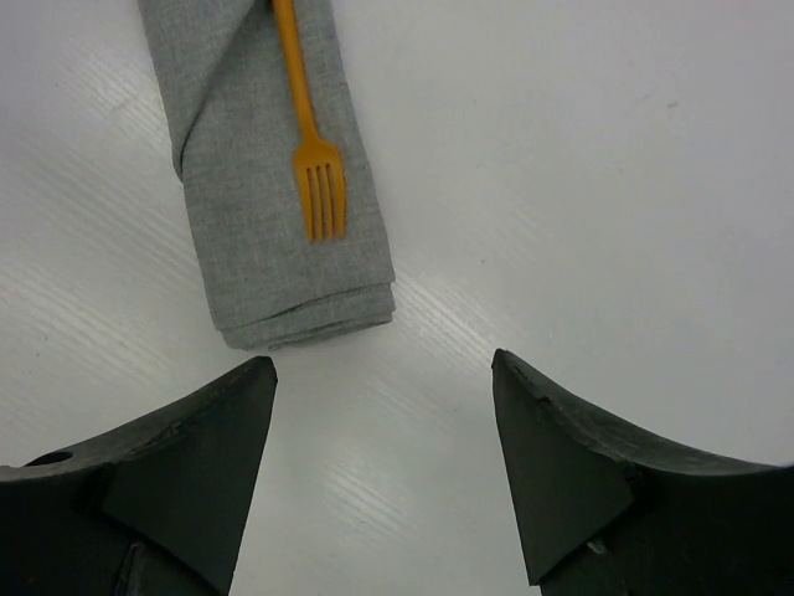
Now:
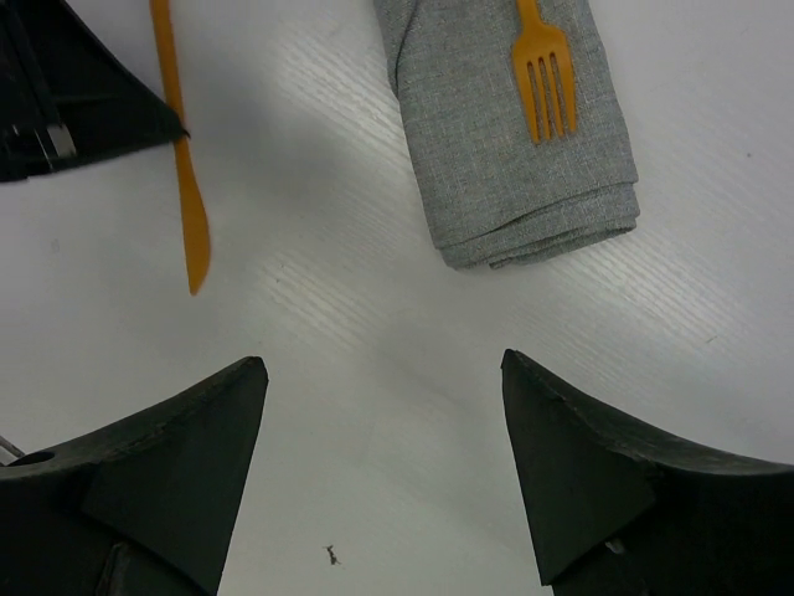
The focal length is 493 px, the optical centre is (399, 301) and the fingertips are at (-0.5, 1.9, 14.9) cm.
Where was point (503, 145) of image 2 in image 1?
[282, 239]
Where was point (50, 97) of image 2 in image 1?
out of view
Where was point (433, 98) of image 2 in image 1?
[217, 190]
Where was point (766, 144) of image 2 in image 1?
[493, 254]
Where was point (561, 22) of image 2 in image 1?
[335, 141]
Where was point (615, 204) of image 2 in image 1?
[374, 301]
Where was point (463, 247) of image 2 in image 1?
[241, 331]
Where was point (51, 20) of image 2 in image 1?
out of view
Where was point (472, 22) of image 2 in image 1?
[258, 125]
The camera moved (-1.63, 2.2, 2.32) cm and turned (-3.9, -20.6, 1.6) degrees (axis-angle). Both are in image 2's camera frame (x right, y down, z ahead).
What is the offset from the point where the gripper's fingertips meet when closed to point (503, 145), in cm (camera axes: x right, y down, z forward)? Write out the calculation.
Match in image 1: (282, 239)
Lens distortion: small
Corrected for the turn = (282, 239) rotated by (3.9, 20.6, -1.6) degrees = (459, 207)
Disparity in y = 207 - 145 = 62 px
Pixels from centre = 207 - 301 = -94 px
Depth = (focal length * move down - pixels from centre * move ahead) / disparity = (493 * 2.2 - (-94) * 2.32) / 62 = (1084.6 - (-218.08)) / 62 = 1302.68 / 62 = 21.0 cm
Right of the camera = (x - centre x) * depth / focal length = (503 - 399) * 21.0 / 493 = 4.4 cm
Down from the camera = (y - centre y) * depth / focal length = (145 - 301) * 21.0 / 493 = -6.6 cm
From the fingertips = (right, down, depth) - fingertips = (4.4, -6.6, 21.0) - (-0.5, 1.9, 14.9) = (4.9, -8.5, 6.1) cm
Is that point where the fingertips would close? no
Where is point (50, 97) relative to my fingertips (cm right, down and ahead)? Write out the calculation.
Match in image 1: out of view, so can't triangulate
Estimated depth ≈ 16.4 cm
Right of the camera ≈ -11.8 cm
Down from the camera ≈ -6.9 cm
From the fingertips = (right, down, depth) - fingertips = (-11.8, -6.9, 16.4) - (-0.5, 1.9, 14.9) = (-11.3, -8.8, 1.5) cm
Is that point where the fingertips would close? no
